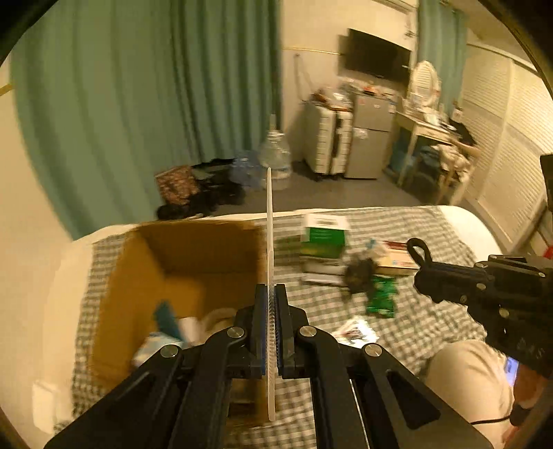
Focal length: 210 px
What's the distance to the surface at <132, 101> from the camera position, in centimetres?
about 80.2cm

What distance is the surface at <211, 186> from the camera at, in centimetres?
about 157.4cm

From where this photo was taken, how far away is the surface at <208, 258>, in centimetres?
about 37.3cm

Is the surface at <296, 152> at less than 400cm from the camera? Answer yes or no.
yes

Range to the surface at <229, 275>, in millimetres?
about 410mm

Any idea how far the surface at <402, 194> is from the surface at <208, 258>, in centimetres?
about 189.6cm

